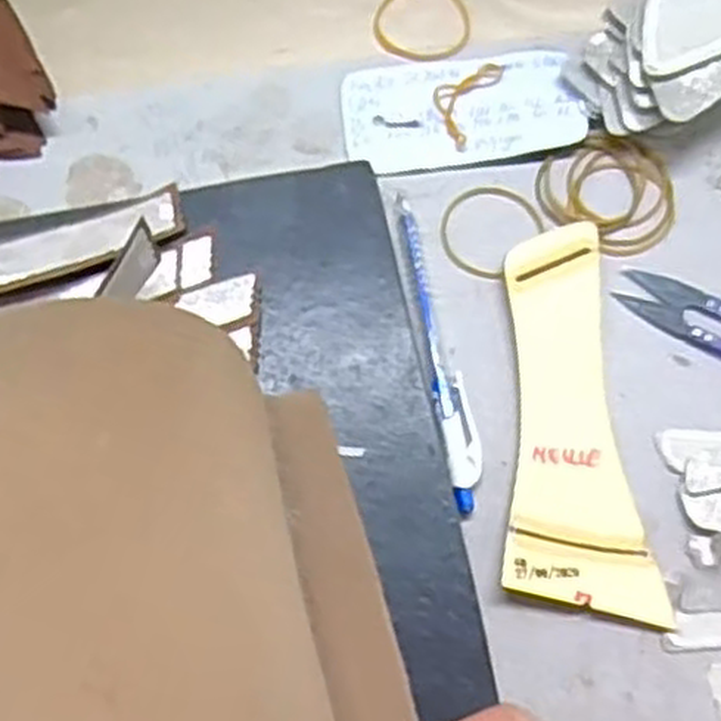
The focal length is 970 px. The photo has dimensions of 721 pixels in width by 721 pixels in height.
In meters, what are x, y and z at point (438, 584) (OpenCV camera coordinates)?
(0.028, 0.081, 0.346)

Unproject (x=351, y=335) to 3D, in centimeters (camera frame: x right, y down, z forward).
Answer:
(-0.3, -1.0, 37.7)

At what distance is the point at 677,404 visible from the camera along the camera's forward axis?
0.388 meters

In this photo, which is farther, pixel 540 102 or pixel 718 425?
pixel 540 102

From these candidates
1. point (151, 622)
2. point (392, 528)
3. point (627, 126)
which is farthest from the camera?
point (627, 126)

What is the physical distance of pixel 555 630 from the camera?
361 millimetres

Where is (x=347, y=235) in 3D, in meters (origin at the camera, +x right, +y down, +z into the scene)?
(-0.005, -0.050, 0.390)

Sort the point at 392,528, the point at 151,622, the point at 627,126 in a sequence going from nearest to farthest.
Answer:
1. the point at 151,622
2. the point at 392,528
3. the point at 627,126

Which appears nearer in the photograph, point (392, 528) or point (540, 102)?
point (392, 528)

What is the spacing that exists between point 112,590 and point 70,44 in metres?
0.310

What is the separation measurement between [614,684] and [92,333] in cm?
23.4

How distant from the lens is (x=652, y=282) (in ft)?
1.326

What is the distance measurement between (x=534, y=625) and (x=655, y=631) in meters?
0.044

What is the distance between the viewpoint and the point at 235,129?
0.434 m

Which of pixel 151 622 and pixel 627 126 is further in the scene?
pixel 627 126

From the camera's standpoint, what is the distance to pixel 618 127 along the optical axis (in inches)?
16.38

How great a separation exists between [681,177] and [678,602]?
18.1 centimetres

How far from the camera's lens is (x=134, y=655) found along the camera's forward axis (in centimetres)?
21.9

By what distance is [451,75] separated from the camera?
1.433ft

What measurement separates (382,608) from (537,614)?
0.066 metres

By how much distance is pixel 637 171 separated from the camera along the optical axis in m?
0.421

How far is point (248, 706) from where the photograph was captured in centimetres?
22.8

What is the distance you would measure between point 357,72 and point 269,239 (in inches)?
3.95
